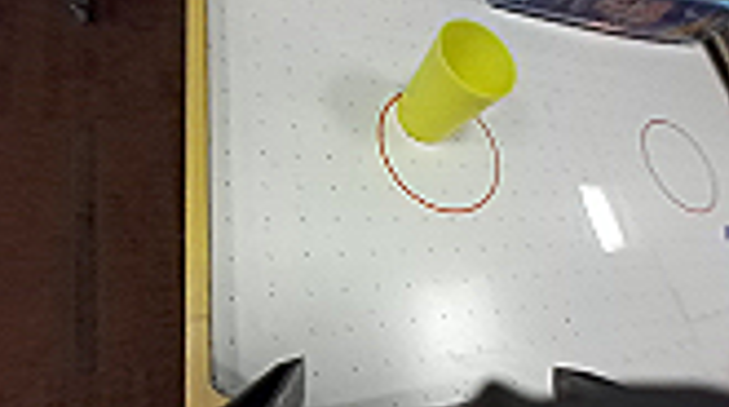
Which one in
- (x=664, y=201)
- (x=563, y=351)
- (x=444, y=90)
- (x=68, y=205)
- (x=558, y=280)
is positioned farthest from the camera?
(x=68, y=205)

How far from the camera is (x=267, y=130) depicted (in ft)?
1.001

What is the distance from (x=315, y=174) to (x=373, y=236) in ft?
0.212

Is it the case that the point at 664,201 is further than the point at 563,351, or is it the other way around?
the point at 664,201

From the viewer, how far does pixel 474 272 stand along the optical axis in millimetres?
327

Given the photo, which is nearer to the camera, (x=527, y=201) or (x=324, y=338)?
(x=324, y=338)

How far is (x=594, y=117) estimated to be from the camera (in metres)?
0.461

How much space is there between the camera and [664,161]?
0.480 meters

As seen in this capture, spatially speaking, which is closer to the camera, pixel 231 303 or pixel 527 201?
pixel 231 303

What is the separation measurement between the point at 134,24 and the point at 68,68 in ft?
0.732

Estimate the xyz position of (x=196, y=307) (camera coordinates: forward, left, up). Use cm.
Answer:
(23.0, 9.7, -6.0)

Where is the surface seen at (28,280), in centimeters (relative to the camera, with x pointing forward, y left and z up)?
(83.8, 71.0, -16.4)

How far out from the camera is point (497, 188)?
369 millimetres

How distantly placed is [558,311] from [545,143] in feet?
0.565

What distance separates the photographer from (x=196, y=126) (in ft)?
0.878

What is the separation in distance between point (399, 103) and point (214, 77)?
15.4cm

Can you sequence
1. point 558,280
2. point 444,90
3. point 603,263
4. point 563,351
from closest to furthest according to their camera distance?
point 444,90 < point 563,351 < point 558,280 < point 603,263

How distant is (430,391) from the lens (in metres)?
0.278

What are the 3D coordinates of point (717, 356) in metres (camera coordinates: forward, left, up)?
(0.391, -0.345, -0.149)

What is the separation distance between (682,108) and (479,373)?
48.9 cm

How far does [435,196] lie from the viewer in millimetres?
340

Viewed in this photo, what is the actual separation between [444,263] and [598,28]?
41.6 centimetres

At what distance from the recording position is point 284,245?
278 millimetres
